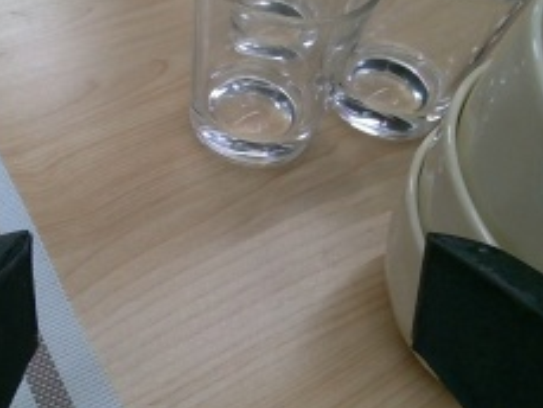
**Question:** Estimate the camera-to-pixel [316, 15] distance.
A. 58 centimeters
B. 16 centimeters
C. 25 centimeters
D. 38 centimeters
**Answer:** C

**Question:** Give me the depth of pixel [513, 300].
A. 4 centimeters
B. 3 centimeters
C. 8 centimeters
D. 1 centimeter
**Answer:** C

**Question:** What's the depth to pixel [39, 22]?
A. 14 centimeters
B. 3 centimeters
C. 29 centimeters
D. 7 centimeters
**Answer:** C

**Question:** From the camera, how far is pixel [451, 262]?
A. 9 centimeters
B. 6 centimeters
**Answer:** A

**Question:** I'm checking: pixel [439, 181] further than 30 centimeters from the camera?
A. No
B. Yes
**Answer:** A

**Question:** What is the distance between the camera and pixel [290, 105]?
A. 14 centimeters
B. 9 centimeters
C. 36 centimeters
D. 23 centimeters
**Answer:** D

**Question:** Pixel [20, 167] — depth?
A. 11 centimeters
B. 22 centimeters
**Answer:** B

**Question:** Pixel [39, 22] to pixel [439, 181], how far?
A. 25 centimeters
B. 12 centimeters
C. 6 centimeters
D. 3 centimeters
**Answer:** A

